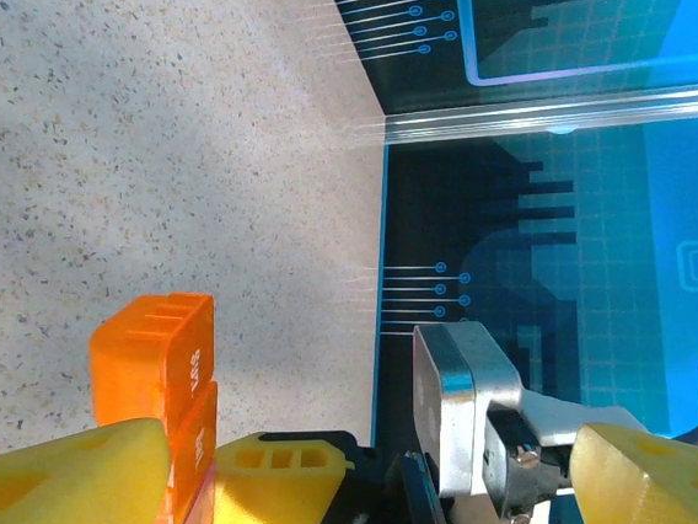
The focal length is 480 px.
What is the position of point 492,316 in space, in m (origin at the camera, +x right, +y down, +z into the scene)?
(0.223, 0.085, 0.737)

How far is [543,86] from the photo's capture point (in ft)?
2.442

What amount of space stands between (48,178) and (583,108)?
2.557 feet

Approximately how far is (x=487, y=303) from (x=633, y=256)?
0.225m

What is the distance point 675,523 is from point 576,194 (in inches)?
30.41

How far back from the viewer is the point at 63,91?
217mm

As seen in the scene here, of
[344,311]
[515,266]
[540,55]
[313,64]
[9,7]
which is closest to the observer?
[9,7]

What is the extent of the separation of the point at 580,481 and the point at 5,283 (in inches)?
8.22

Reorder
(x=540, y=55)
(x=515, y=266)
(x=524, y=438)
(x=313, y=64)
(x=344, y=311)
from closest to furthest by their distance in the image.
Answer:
(x=524, y=438)
(x=313, y=64)
(x=344, y=311)
(x=540, y=55)
(x=515, y=266)

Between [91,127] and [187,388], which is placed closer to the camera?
[187,388]

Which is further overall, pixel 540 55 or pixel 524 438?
pixel 540 55

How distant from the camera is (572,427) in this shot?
0.399 ft

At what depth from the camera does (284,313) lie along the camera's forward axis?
43.0cm

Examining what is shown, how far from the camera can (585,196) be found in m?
0.745

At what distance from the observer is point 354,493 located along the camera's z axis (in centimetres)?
17.2

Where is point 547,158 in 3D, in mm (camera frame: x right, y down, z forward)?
(326, -171, 779)

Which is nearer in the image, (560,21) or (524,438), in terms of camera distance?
(524,438)

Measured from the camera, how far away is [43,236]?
206 mm

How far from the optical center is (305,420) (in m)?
0.466

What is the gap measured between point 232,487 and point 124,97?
20.1cm

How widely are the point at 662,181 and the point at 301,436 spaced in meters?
0.751

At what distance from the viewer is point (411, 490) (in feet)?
0.546

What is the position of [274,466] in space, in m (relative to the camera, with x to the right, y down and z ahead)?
(-0.028, 0.077, 0.179)
